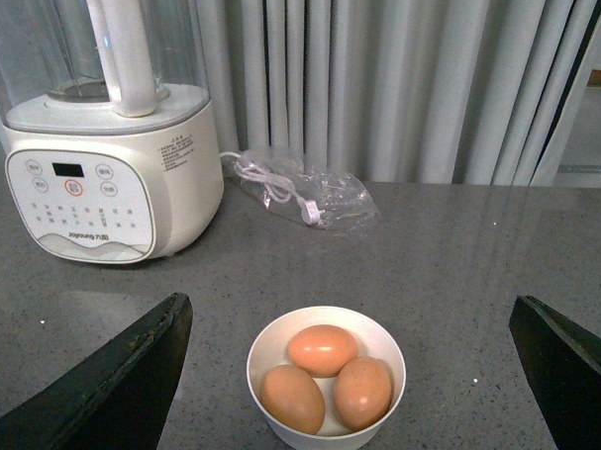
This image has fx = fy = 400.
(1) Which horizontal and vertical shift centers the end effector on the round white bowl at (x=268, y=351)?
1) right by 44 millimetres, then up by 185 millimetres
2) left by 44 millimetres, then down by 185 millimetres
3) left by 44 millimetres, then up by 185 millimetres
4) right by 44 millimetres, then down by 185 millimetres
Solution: 2
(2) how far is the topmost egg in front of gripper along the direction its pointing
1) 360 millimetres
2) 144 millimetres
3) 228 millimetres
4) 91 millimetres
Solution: 2
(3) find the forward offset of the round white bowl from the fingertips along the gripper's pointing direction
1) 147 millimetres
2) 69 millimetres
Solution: 1
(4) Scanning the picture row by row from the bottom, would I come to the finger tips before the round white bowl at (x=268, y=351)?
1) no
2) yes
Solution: 1
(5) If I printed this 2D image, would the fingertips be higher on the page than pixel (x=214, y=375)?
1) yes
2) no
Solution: 1
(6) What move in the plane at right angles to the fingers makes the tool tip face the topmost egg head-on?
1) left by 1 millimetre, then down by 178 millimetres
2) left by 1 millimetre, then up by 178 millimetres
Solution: 1
